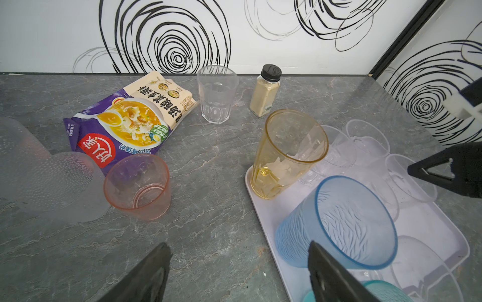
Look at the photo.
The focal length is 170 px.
In a Cartesian frame with y pointing up over the image, would subtracting the y of the food packet near 126,125 from the y of the frosted tumbler near 139,192 give a positive or negative number?

negative

If a curtain were drawn across the photo starting from the left edge, would the food packet near 126,125 be hidden before the centre is?

yes

